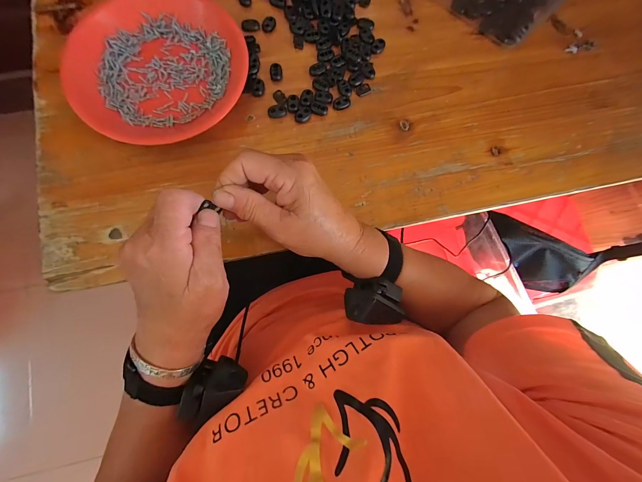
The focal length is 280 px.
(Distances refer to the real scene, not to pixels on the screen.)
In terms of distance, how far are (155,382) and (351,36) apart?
16.80 inches

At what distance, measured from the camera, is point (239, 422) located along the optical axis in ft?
0.66

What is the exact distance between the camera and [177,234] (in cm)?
18.5

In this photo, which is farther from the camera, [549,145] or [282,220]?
[549,145]

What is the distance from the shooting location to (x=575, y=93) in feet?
1.19

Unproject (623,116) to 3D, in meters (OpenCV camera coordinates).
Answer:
(0.384, -0.158, 0.354)

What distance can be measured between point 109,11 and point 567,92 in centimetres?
57.4

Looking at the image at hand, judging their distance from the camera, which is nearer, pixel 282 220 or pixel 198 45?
pixel 282 220

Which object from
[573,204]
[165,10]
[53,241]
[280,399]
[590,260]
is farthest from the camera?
[573,204]

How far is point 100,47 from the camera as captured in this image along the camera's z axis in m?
0.32

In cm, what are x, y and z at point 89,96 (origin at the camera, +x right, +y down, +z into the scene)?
(-25.6, -16.0, 30.8)

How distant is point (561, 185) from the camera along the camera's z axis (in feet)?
1.18

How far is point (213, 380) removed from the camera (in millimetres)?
215

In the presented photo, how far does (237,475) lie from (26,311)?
1671 millimetres

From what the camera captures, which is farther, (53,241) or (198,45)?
(198,45)

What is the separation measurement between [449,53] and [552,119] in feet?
0.52

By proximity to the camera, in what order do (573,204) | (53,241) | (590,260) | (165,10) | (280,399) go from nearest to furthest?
(280,399) < (53,241) < (165,10) < (590,260) < (573,204)

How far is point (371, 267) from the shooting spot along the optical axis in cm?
25.7

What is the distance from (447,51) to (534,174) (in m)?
0.19

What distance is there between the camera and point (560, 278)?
22.86 inches

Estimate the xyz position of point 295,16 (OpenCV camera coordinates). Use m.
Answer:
(-0.032, -0.285, 0.354)

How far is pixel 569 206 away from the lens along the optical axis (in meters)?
0.67

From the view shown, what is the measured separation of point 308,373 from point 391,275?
115mm
